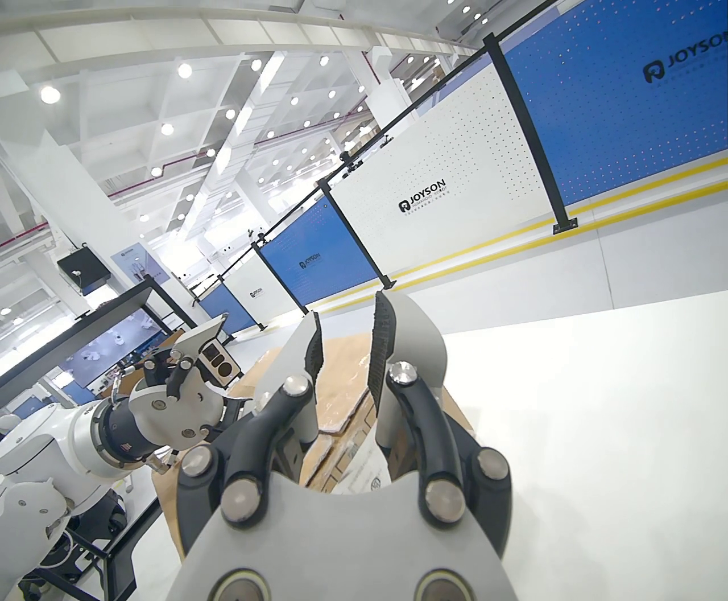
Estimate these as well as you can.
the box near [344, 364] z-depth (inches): 11
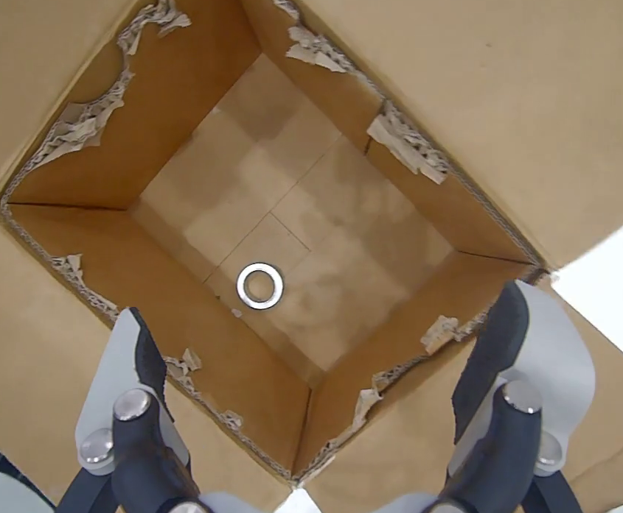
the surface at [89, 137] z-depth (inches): 11
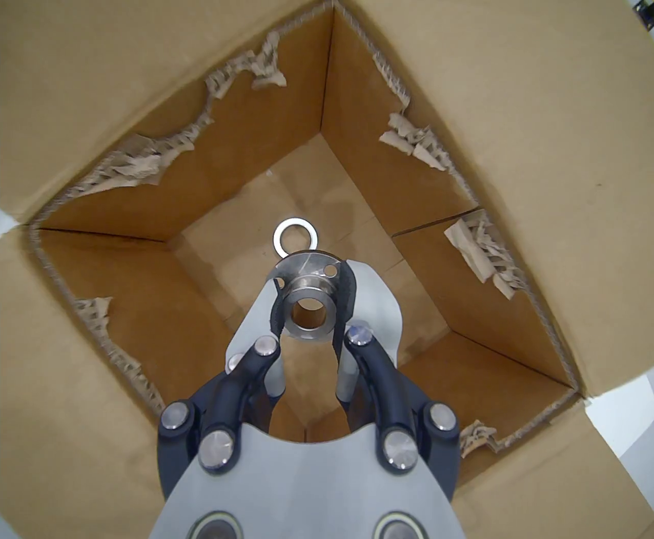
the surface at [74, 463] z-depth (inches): 5
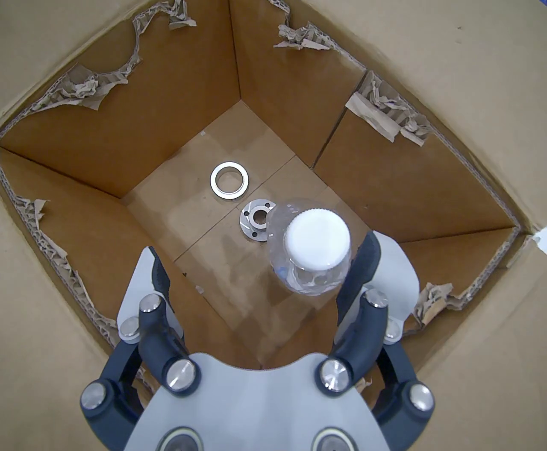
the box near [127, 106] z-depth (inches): 7
